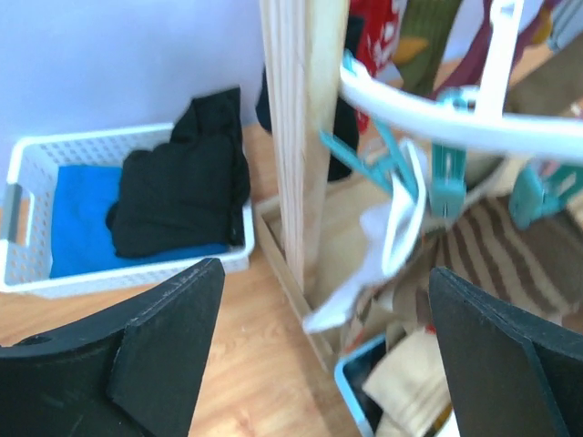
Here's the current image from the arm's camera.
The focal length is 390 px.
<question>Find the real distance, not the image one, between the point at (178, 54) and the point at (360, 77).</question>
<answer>Measured in 3D, the distance from the point at (178, 54) to the point at (360, 77) is 40.2 centimeters.</answer>
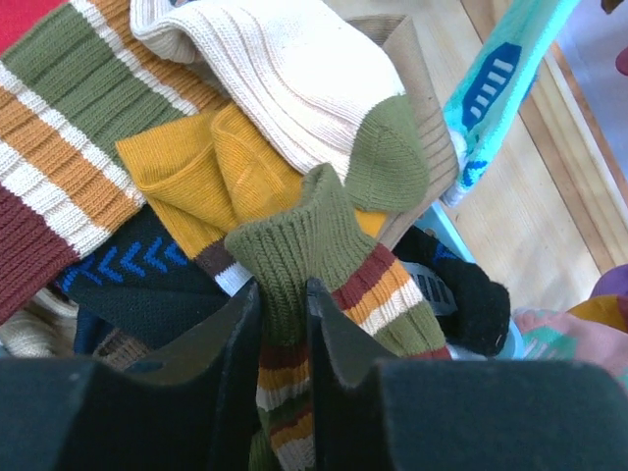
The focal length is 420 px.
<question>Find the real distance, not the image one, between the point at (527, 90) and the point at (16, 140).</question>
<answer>Measured in 3D, the distance from the point at (527, 90) to the point at (16, 140) is 21.3 centimeters.</answer>
